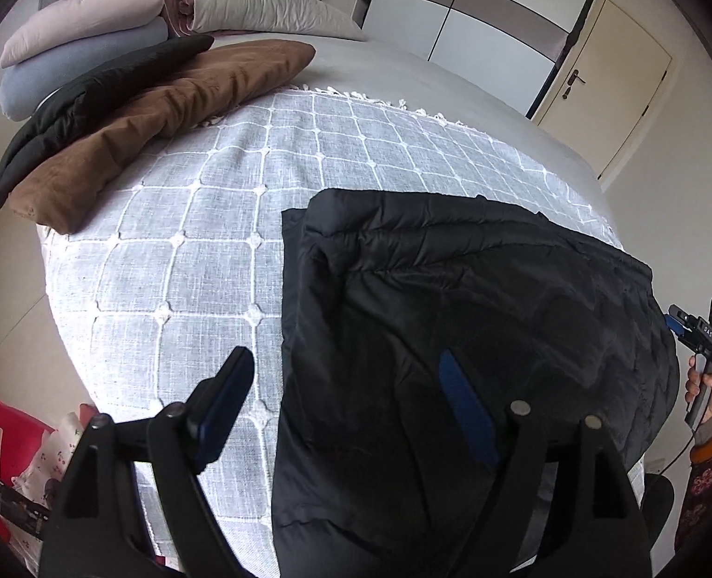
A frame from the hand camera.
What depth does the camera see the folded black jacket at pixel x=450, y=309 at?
It's about 22.8 centimeters away.
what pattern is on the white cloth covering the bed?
grid of raised white lines
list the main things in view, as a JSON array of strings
["black quilted garment", "white cloth", "brown folded garment", "pillows", "door", "gripper fingers", "person's hand"]
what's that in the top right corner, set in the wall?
It's a cream-coloured door with a dark handle.
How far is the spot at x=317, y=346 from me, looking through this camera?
I'd say 17.7 centimeters.
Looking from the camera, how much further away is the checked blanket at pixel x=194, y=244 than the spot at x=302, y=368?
The checked blanket at pixel x=194, y=244 is 3.6 centimeters farther back.
